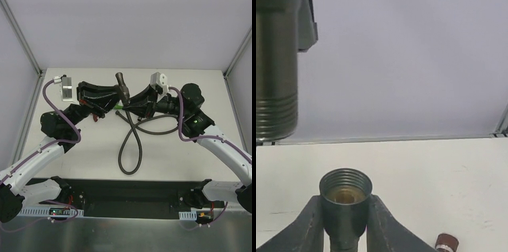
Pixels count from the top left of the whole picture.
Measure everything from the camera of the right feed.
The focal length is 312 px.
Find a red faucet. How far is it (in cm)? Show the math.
Pixel: (447, 243)
Endpoints: (436, 239), (456, 249)
Apparent size = sqrt((456 - 436)^2 + (249 - 239)^2) = 22 px
Physical size: about 3.7 cm
Distance from the camera = focal length * physical size / apparent size = 312 * 3.7 / 22 = 52.5 cm
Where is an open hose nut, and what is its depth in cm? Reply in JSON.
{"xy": [345, 193], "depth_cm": 13.8}
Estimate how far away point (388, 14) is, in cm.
65.0
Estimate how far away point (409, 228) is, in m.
0.599
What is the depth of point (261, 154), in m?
0.733
